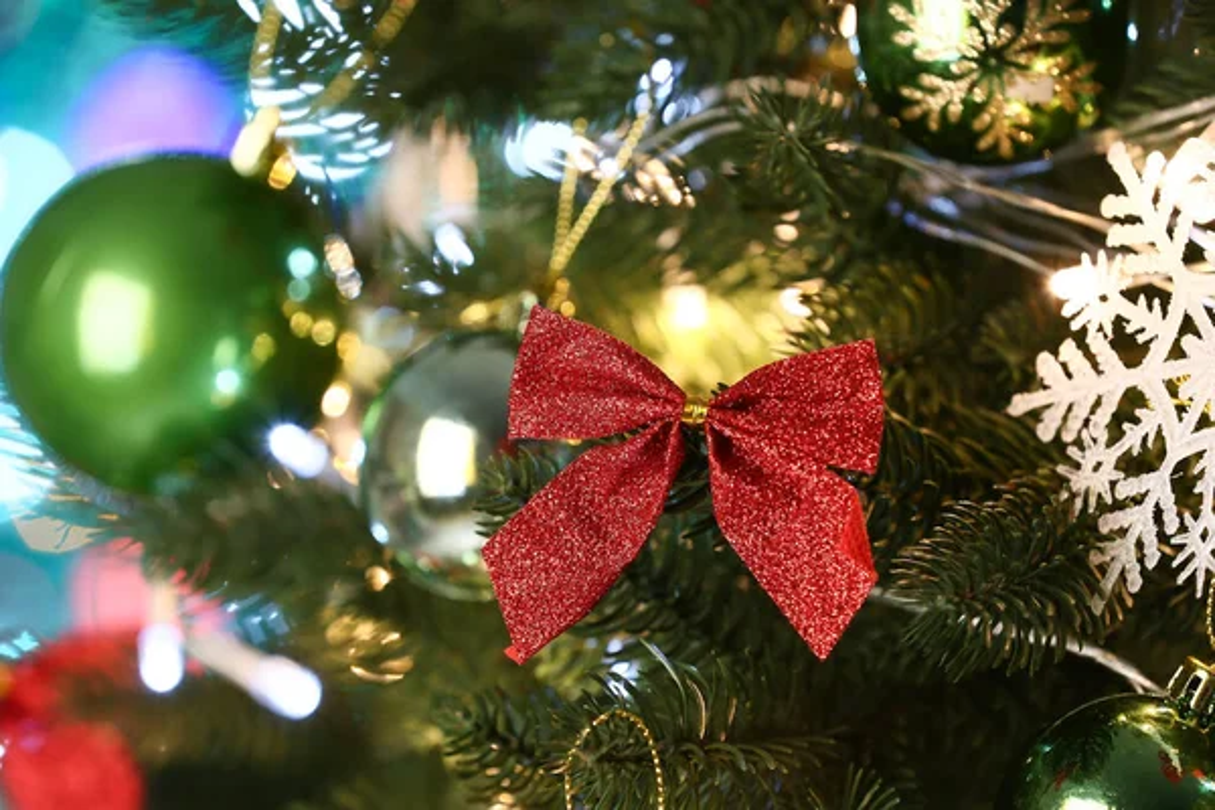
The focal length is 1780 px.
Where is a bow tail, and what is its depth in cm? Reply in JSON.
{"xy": [580, 535], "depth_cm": 24.6}
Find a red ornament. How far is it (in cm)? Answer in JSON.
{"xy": [642, 470], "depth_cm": 24.6}
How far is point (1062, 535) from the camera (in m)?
0.251
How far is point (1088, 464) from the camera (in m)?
0.252
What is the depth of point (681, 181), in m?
0.310
